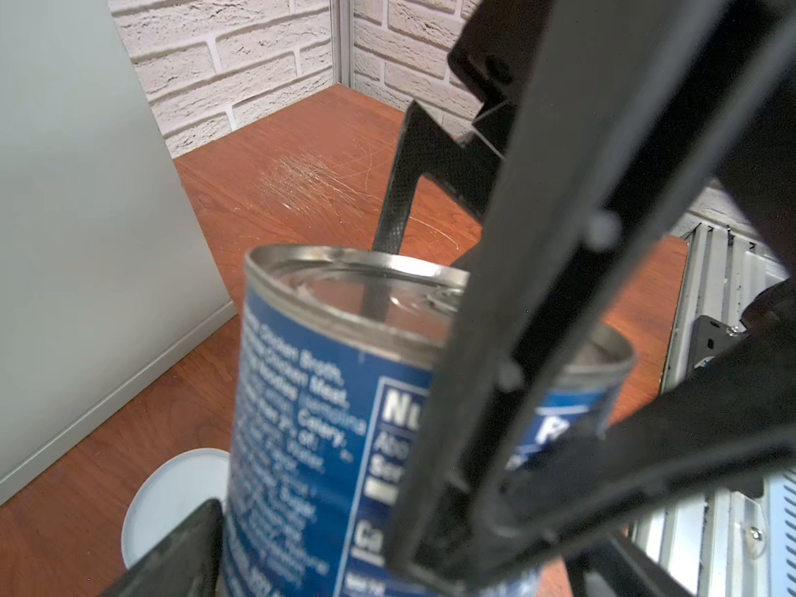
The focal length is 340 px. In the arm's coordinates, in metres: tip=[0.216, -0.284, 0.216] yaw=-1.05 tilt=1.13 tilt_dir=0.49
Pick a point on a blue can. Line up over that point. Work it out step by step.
Blue can: at (339, 474)
Where the gripper would land: (390, 515)
Gap right in the image ≈ -0.011 m
Gap up in the image ≈ -0.004 m
Image right, in the arm's axes = (cos(yaw), sin(yaw)) = (cos(-1.05), sin(-1.05)) = (0.498, -0.867)
Image up, in the arm's axes = (-sin(yaw), cos(yaw)) = (0.867, 0.498)
Move = gap right × image right + gap up × image up = -0.011 × (0.498, -0.867) + (-0.004) × (0.867, 0.498) = (-0.009, 0.008) m
Target = tip + move = (0.216, -0.284) + (-0.009, 0.008) = (0.207, -0.276) m
Distance to move = √((-0.009)² + 0.008²) = 0.012 m
Lined up to begin with (within 0.02 m)? 0.012 < 0.02, so yes
